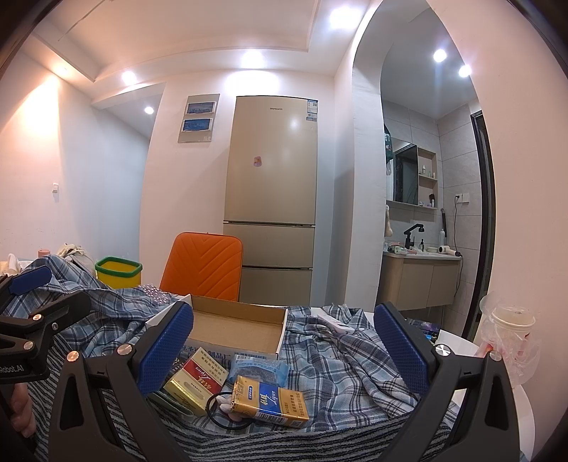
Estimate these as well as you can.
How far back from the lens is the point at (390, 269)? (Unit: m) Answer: 1.40
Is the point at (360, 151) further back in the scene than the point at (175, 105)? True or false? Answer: false
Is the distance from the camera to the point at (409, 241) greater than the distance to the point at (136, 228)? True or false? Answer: false
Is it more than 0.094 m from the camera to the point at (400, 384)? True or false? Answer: true
